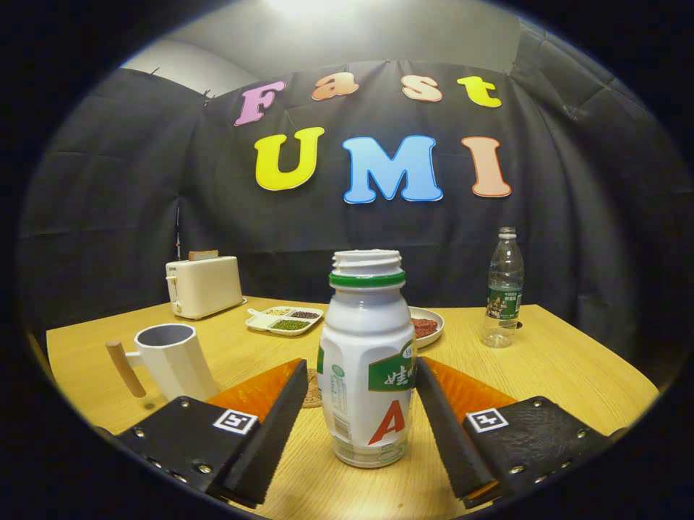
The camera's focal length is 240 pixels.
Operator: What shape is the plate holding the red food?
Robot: The plate is round.
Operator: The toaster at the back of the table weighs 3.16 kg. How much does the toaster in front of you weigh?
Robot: 3.16 kg
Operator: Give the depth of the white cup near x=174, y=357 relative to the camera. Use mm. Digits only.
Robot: 172
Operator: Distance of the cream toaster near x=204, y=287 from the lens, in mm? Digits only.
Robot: 600
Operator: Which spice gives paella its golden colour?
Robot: Saffron
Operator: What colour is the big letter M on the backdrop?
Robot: The letter M is blue.
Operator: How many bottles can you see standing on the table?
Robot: Two bottles
